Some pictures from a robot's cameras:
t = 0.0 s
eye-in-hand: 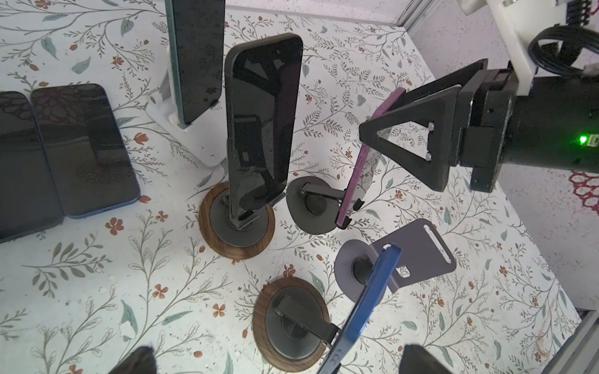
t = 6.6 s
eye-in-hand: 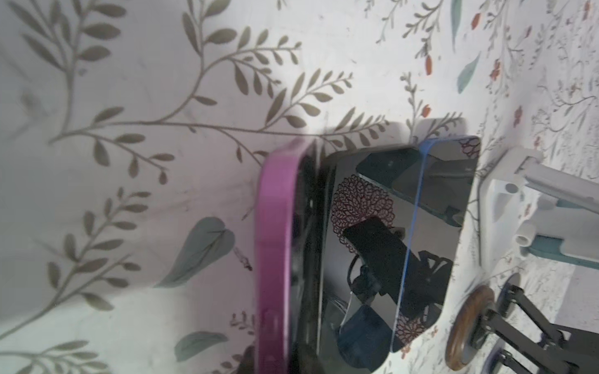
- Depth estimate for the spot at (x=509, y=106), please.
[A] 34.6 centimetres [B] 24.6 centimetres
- [B] 24.6 centimetres
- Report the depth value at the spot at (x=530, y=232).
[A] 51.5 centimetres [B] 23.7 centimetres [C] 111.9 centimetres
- [B] 23.7 centimetres
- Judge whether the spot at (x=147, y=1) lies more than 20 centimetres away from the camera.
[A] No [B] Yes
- [A] No
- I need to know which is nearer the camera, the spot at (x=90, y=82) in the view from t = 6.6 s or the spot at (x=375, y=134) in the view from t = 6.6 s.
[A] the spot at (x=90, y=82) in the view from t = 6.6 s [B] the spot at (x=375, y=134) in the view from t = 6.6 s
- [A] the spot at (x=90, y=82) in the view from t = 6.6 s
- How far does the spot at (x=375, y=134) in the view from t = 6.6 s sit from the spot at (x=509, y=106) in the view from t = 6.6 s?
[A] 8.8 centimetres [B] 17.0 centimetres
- [B] 17.0 centimetres
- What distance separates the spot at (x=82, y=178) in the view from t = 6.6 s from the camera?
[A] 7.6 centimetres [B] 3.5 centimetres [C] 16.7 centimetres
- [A] 7.6 centimetres
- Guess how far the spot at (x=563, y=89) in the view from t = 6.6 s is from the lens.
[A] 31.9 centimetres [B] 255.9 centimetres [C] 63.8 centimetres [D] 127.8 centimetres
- [A] 31.9 centimetres
